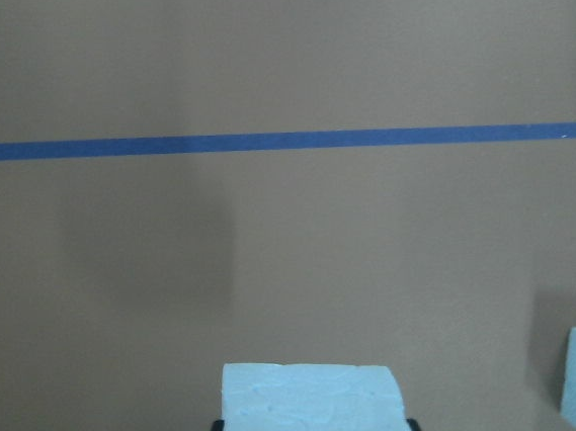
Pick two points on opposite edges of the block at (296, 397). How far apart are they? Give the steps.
True span ~ 6.0 cm
Edges: (223, 397), (401, 397)
Span in the image = 401 - 223 = 178 px
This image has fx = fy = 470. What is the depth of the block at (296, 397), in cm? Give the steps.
Distance from the camera = focal length * true span / span in the image = 470 * 6.0 / 178 = 15.8 cm
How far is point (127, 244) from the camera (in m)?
0.276
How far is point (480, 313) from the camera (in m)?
0.294
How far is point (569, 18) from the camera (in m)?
0.288
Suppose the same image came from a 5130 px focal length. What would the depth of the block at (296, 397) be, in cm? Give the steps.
Distance from the camera = focal length * true span / span in the image = 5130 * 6.0 / 178 = 172.9 cm
